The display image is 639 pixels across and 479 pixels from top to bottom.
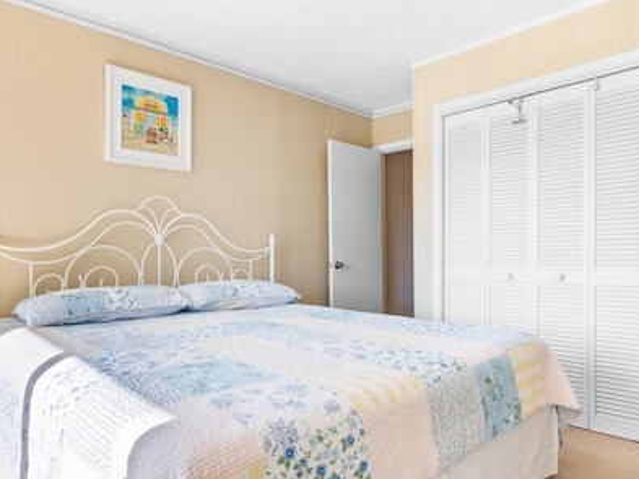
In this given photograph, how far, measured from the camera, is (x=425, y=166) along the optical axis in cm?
384

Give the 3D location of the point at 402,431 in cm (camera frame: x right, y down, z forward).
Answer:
(24, 56, 138)

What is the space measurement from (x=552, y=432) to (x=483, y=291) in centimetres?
133

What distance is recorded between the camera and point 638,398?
2769 mm

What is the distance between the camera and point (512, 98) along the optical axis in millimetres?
3339

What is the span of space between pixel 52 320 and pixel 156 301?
0.58 metres

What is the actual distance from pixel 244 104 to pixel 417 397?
119 inches

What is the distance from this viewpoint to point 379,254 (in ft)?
16.3

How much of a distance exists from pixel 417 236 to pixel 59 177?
8.68 feet

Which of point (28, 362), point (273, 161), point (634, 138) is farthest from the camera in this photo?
point (273, 161)

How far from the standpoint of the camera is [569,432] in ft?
9.52

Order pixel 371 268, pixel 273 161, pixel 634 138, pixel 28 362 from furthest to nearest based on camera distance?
pixel 371 268 > pixel 273 161 > pixel 634 138 > pixel 28 362

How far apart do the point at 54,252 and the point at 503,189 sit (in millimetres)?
2988

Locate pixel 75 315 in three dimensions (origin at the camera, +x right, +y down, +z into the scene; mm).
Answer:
(-1261, 395, 2311)

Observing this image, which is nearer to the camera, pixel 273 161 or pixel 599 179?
pixel 599 179

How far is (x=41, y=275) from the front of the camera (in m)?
2.67

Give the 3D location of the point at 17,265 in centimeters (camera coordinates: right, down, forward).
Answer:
(-176, 15, 259)

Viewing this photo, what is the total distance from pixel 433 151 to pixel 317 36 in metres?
1.24

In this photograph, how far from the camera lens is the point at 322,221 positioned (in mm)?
4520

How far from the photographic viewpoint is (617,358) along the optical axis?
9.36 ft

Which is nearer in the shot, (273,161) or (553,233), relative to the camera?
(553,233)

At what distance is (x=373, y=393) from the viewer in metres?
1.35
